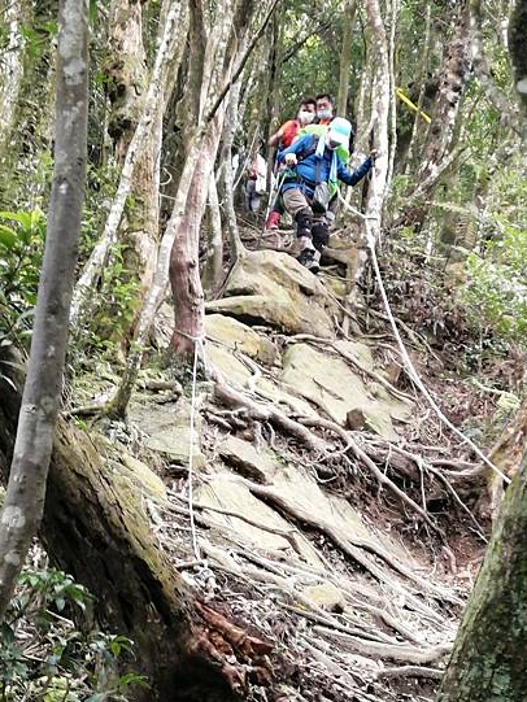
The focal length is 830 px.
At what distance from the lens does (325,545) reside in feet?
16.6

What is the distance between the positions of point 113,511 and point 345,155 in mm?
6651

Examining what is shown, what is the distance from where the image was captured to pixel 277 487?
531 cm

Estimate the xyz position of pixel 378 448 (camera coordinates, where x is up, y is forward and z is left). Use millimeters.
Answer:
(-770, 6585, -909)

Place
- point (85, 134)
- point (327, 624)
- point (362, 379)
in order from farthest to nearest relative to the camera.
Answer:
1. point (362, 379)
2. point (327, 624)
3. point (85, 134)

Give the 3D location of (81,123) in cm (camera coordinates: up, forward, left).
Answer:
(42, 152, 34)

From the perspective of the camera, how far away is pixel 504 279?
7.81m

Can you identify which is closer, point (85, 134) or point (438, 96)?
point (85, 134)

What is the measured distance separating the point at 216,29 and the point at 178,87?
5.30 metres

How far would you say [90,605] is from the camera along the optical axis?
2364mm

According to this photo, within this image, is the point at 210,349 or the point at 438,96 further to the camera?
the point at 438,96

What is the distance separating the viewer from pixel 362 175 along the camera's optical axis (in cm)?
855

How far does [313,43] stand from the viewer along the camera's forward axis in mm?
14770

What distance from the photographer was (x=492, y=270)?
7.90m

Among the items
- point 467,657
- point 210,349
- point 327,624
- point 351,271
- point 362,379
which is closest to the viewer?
point 467,657

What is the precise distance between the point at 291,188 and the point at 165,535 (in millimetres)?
5521

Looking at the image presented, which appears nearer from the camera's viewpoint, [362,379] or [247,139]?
[362,379]

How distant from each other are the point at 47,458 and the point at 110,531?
33.9 inches

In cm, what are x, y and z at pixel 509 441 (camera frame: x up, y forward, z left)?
(-67, 611, -180)

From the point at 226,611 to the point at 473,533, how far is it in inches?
142

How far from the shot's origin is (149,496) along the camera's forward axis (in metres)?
4.05

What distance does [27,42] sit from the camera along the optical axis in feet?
11.7

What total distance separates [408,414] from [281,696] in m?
5.07
